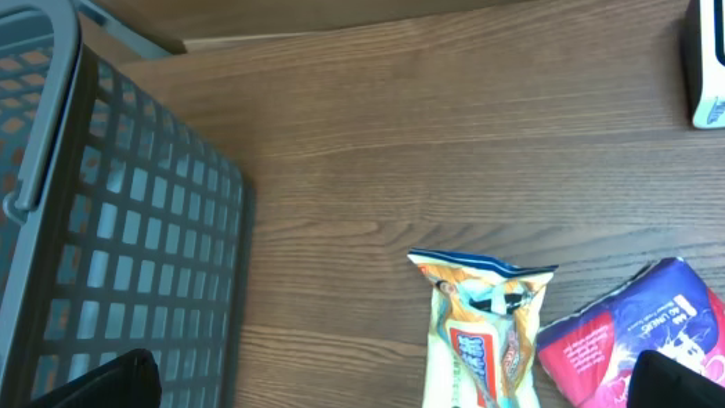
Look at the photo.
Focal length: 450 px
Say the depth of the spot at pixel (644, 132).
40.9 centimeters

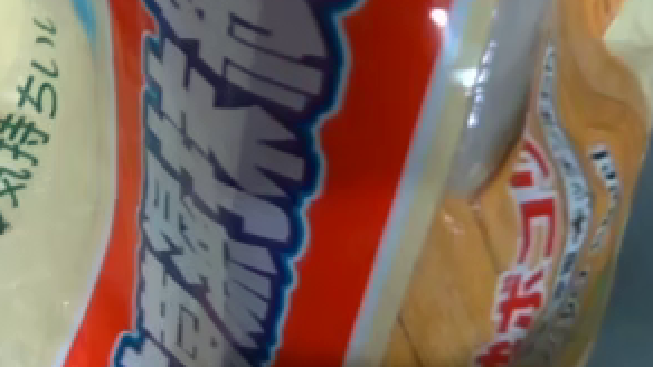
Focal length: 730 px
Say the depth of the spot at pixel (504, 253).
7.7 centimeters

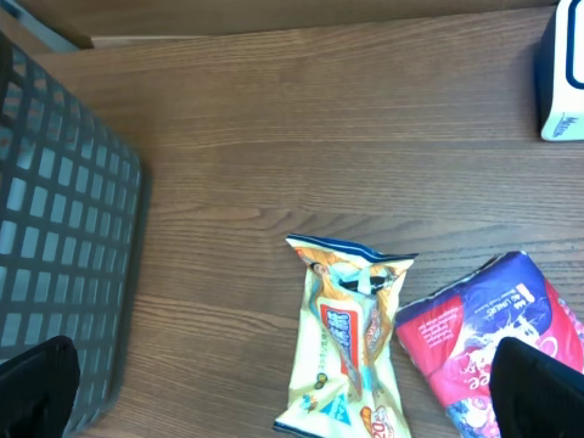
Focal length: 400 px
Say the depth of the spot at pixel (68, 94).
37.7 centimeters

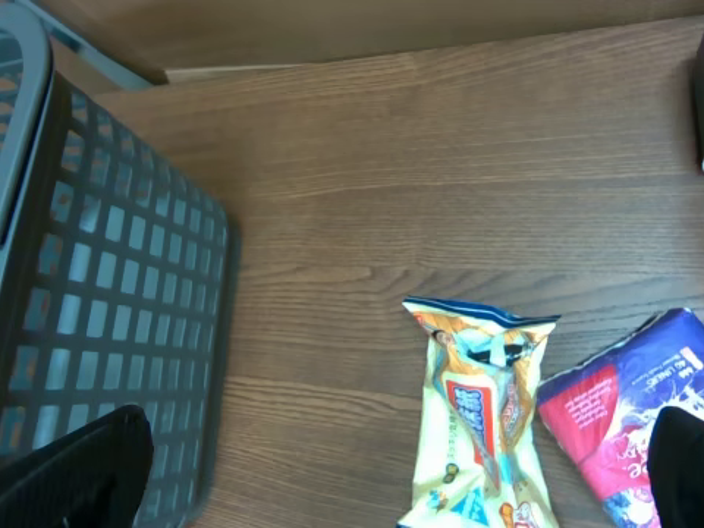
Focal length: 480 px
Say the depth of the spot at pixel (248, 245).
56.0 centimeters

